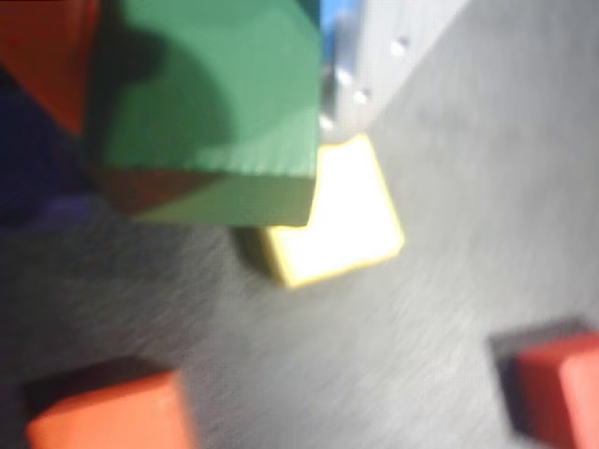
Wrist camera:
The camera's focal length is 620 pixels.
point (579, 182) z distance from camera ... 13.2 centimeters.
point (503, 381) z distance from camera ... 12.0 centimeters.
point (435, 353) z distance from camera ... 11.9 centimeters.
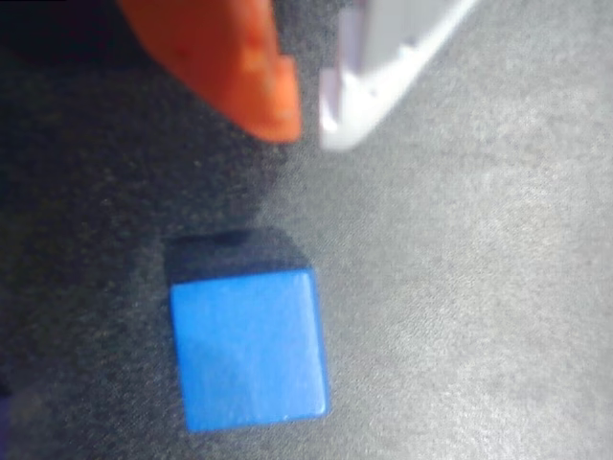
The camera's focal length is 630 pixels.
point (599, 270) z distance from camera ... 11.7 centimeters.
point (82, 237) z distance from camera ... 11.7 centimeters.
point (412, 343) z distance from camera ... 11.8 centimeters.
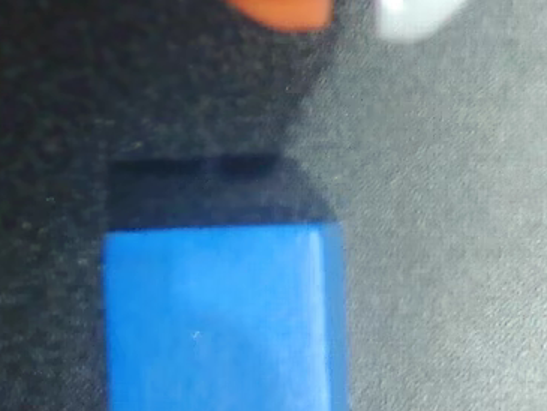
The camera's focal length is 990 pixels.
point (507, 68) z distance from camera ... 11.5 centimeters.
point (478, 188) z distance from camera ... 11.8 centimeters.
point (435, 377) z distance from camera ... 12.0 centimeters.
